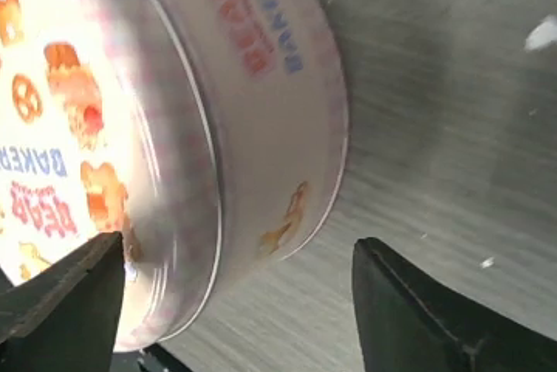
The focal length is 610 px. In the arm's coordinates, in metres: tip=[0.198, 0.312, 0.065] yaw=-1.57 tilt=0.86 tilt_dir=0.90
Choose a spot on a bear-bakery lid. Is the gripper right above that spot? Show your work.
Bear-bakery lid: pixel (70, 121)
Spot straight below the gripper: (256, 238)
Gap right in the picture ≈ -0.039 m
Gap up in the picture ≈ 0.029 m
Picture right, in the arm's axes = (cos(yaw), sin(yaw)) = (cos(-1.57), sin(-1.57)) = (0.001, -1.000)
Picture up, in the arm's axes = (-sin(yaw), cos(yaw)) = (1.000, 0.001)
Move = gap right × picture right + gap up × picture up = -0.039 × (0.001, -1.000) + 0.029 × (1.000, 0.001) = (0.029, 0.039) m
Goal = tip + move = (0.198, 0.312) + (0.029, 0.039) = (0.227, 0.351) m
Distance to move = √(0.029² + 0.039²) = 0.049 m
Lined up (within 0.02 m)? 0.049 ≥ 0.02, so no
